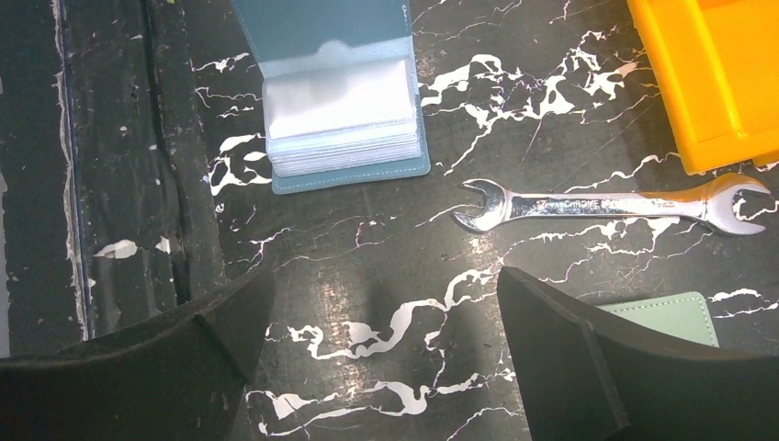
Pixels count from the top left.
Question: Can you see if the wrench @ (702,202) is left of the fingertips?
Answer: no

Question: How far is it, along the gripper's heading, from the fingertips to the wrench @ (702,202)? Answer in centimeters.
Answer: Estimated 7.6 cm.

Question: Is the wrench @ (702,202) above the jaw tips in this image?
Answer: Yes.

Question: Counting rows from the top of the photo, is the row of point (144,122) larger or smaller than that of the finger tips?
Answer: The row number is smaller for point (144,122).

